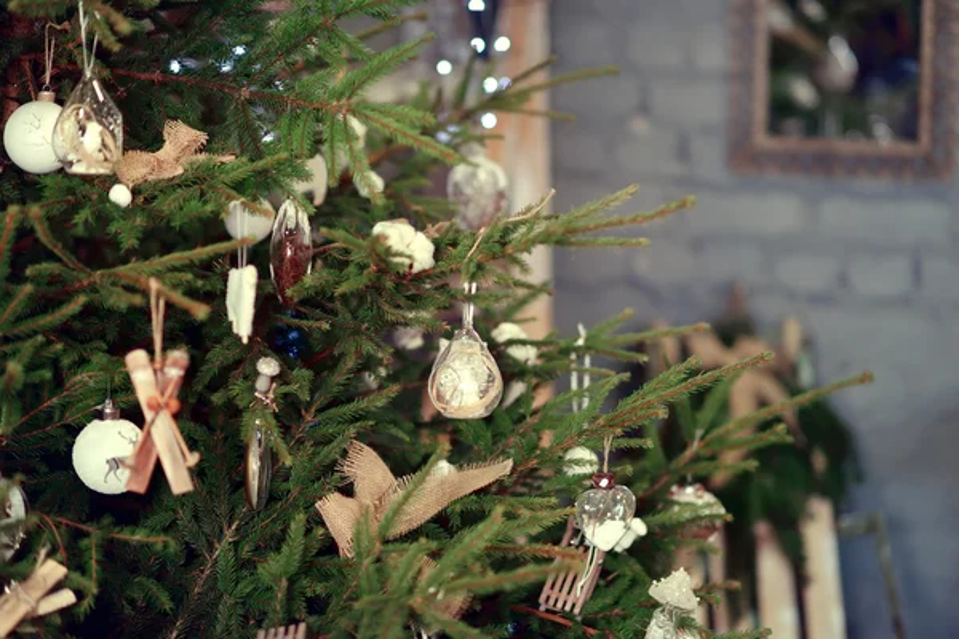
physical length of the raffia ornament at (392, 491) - 0.5 ft.
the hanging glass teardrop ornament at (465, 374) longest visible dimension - 0.4 ft.
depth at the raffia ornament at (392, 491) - 4.4 ft.
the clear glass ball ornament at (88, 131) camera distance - 4.1 ft.
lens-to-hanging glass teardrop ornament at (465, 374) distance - 4.5 ft.
